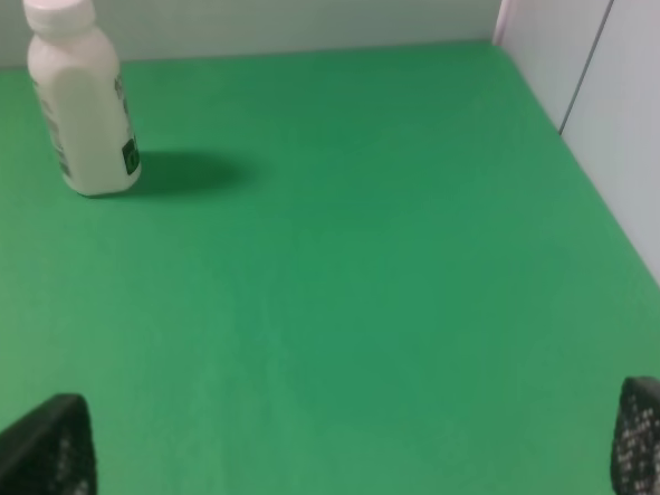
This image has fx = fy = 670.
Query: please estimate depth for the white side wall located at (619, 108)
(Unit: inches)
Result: about 20.0 in
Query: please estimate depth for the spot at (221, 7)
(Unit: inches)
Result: about 24.6 in
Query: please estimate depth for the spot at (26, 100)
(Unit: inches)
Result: about 23.6 in
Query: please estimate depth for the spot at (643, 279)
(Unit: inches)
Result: about 18.8 in
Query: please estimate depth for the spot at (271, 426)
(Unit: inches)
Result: about 15.2 in
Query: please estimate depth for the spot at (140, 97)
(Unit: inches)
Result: about 24.0 in
